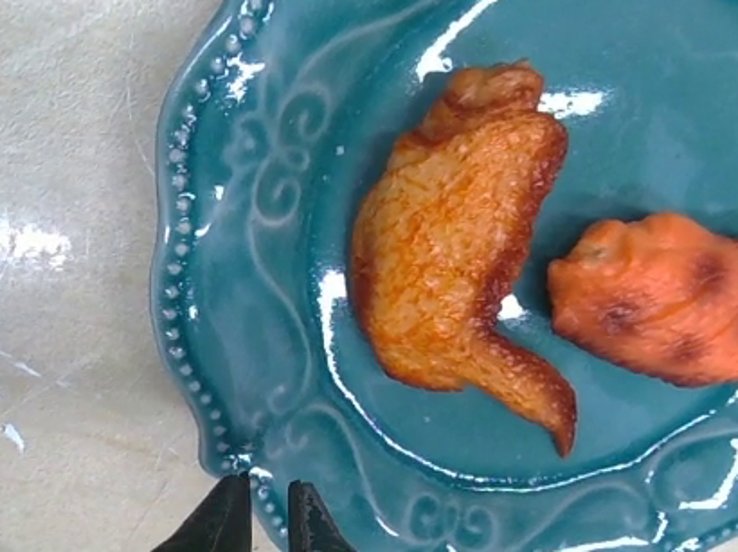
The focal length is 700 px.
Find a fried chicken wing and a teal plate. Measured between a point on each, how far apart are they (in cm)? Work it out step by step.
Fried chicken wing: at (684, 304), depth ≈ 17.0 cm
Teal plate: at (704, 63), depth ≈ 17.5 cm
Offset across the image ≈ 6.2 cm
Depth offset = 17.5 - 17.0 = 0.5 cm
Total distance = √(offset across the image² + depth offset²) = √(6.2² + 0.5²) = 6.2 cm
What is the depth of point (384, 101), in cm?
16.6
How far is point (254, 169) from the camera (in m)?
0.16
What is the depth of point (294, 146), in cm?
16.4
